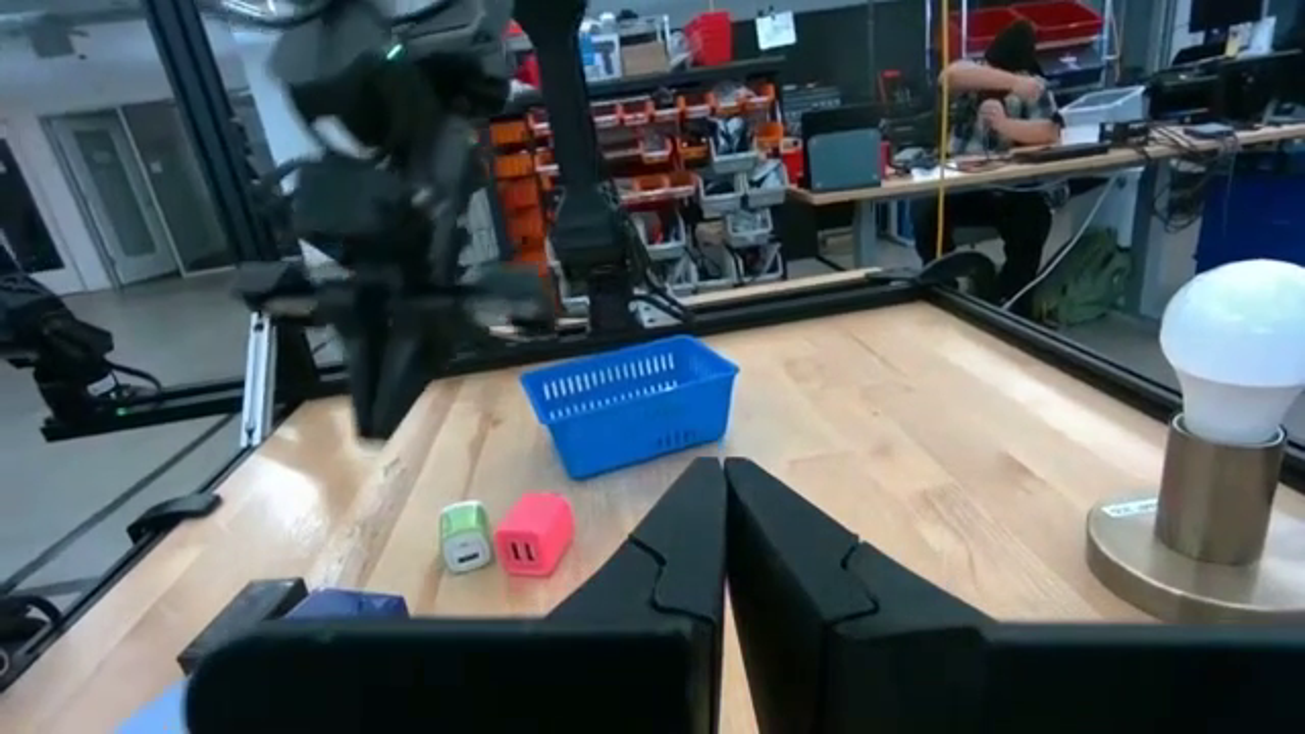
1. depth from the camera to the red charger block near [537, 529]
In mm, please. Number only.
380
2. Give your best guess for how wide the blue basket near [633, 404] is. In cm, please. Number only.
14.1
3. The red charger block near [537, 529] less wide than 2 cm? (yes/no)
no
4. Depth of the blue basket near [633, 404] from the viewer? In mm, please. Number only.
475
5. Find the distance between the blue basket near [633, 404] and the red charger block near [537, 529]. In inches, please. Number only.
5.0
